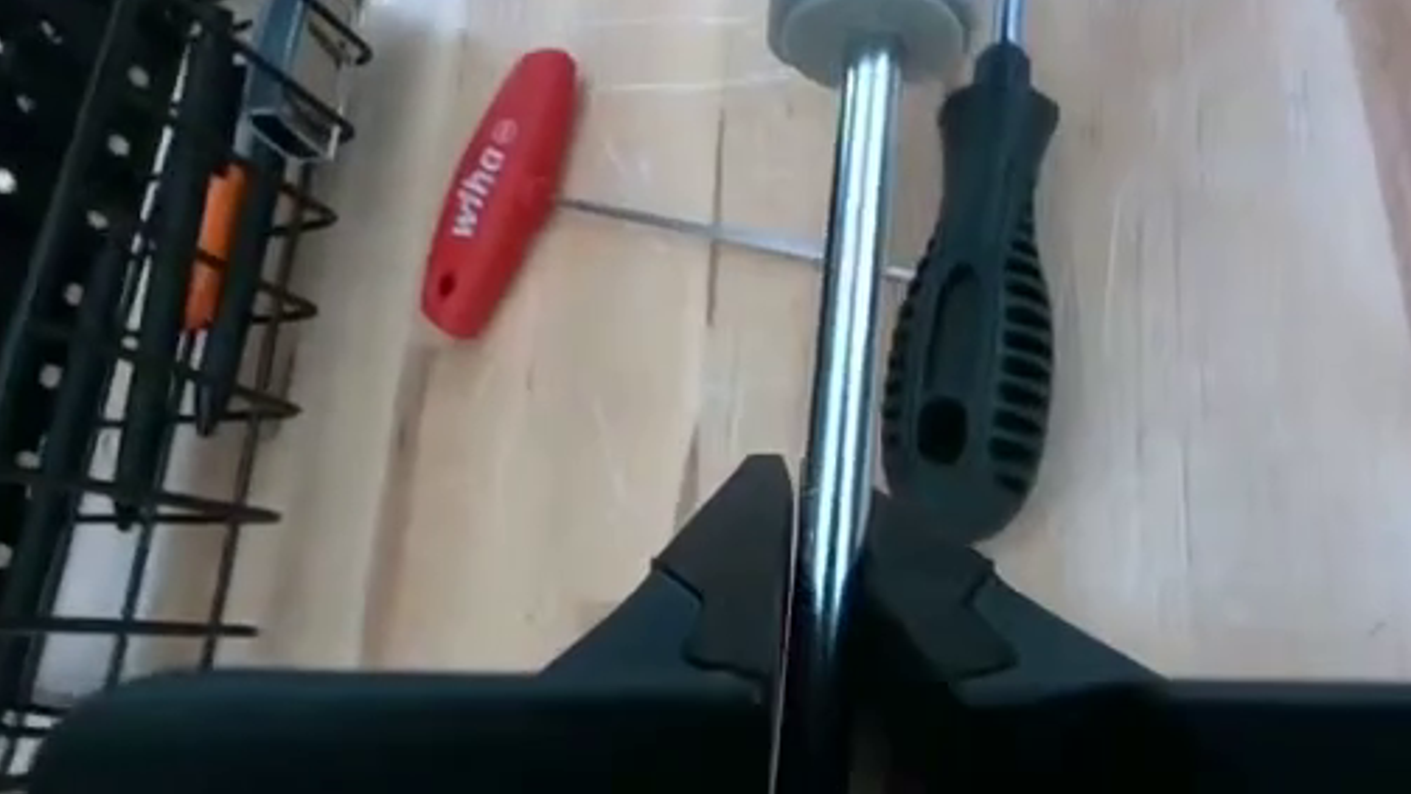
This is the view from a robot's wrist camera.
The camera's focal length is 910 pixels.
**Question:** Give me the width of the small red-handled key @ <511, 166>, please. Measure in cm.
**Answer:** For the small red-handled key @ <511, 166>, the width is 2.7 cm.

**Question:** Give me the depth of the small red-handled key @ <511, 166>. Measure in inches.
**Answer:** The distance from the camera to the small red-handled key @ <511, 166> is 8.9 in.

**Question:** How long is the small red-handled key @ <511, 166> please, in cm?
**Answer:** In real life, the small red-handled key @ <511, 166> is about 7.7 cm long.

